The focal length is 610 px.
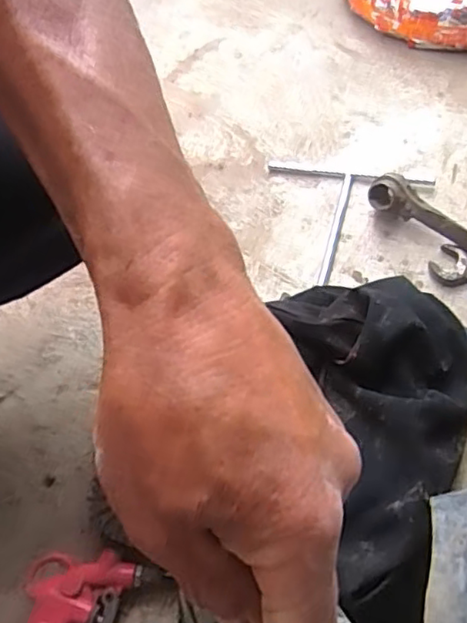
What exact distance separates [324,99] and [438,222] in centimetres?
24.6

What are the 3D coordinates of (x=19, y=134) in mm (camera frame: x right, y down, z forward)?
(-76, -65, 225)

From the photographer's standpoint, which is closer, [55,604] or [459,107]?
[55,604]

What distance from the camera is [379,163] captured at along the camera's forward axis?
65.7 centimetres

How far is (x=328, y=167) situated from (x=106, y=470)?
21.15 inches

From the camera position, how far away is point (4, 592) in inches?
20.82

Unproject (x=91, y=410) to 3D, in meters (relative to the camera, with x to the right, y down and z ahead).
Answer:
(-0.123, 0.084, 0.581)

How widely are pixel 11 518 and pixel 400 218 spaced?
440 mm

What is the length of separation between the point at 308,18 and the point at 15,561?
727mm

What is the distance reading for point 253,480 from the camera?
7.24 inches

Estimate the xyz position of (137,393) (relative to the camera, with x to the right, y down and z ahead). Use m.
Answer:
(-0.027, 0.022, 0.187)

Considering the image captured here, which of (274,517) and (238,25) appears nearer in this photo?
(274,517)

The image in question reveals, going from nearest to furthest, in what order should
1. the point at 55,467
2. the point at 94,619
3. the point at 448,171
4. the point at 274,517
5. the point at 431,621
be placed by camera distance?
the point at 274,517 < the point at 431,621 < the point at 94,619 < the point at 55,467 < the point at 448,171

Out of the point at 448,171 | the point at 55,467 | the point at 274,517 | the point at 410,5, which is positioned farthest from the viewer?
the point at 410,5

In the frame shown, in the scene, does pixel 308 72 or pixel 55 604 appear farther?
pixel 308 72

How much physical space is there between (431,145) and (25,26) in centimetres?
55.3

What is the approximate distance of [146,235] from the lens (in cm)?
19.1

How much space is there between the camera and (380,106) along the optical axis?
70.7 cm

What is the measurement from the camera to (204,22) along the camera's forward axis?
0.858m

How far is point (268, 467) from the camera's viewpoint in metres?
0.185

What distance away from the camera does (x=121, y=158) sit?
0.645ft

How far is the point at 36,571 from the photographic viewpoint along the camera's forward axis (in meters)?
0.507

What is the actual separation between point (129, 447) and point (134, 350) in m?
0.028
